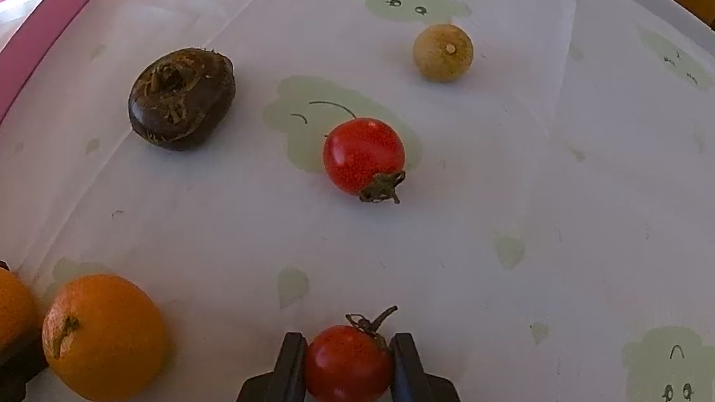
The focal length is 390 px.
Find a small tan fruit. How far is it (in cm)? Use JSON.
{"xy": [443, 51], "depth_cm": 14.6}
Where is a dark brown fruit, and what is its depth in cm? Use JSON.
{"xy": [182, 95], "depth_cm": 13.4}
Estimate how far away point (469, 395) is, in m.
0.117
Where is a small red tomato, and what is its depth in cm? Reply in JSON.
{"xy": [364, 152], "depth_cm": 12.7}
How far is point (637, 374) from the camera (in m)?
0.116
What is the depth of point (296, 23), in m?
0.177
